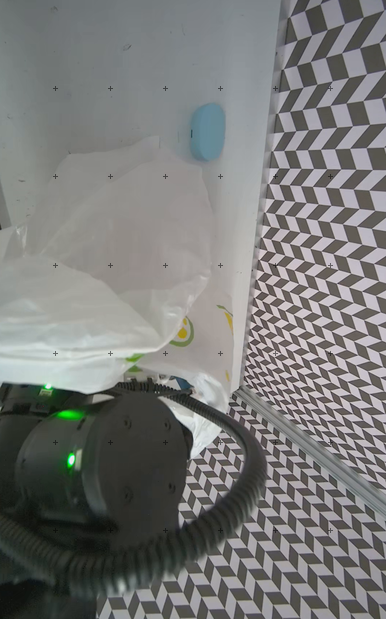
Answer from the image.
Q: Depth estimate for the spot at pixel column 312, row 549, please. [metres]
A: 0.504
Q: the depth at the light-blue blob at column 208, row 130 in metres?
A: 0.335
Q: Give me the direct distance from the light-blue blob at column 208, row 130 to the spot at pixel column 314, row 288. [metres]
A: 0.322
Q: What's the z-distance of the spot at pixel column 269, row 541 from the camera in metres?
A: 0.518
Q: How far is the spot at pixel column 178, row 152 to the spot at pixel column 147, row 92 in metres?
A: 0.071
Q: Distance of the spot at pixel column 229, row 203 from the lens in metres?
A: 0.424
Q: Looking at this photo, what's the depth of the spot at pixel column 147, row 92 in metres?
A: 0.288
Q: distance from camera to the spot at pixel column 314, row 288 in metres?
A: 0.488
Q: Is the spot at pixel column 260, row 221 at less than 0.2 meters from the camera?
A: nope
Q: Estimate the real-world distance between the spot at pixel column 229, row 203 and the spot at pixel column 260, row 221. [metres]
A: 0.120
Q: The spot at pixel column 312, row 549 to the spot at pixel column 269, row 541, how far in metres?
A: 0.080
